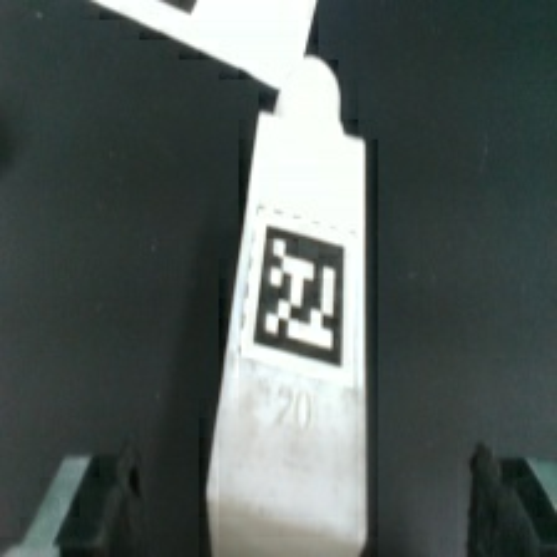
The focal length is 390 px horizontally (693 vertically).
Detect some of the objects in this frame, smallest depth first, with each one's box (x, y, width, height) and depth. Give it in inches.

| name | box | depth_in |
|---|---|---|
| white rectangular block | [206, 114, 162, 443] | 2.9 |
| white marker card | [239, 206, 117, 179] | 3.5 |

